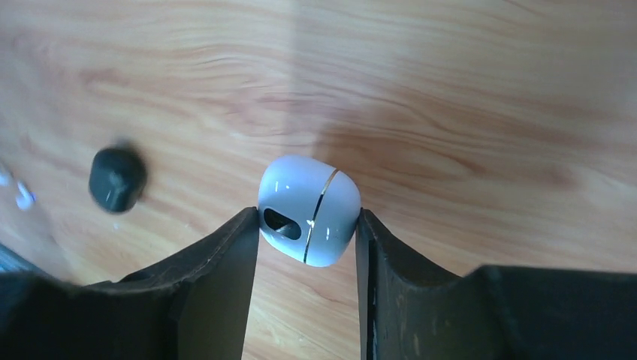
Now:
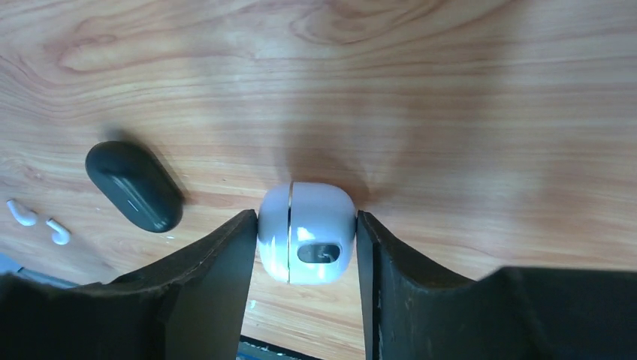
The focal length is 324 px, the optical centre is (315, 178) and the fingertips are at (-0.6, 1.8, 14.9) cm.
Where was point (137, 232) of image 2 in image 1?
[91, 214]
